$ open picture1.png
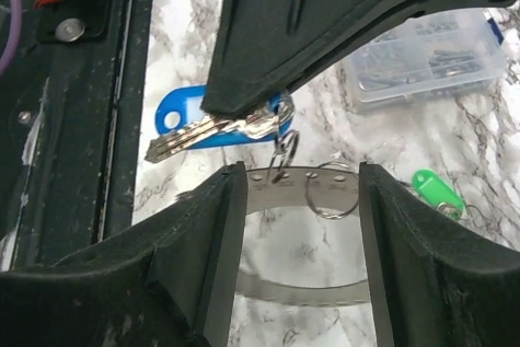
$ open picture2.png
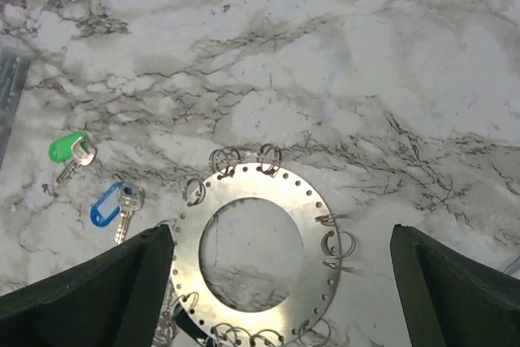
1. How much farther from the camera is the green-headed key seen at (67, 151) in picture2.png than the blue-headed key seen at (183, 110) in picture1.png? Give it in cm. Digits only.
22.9
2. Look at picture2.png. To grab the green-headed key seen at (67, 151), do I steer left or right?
left
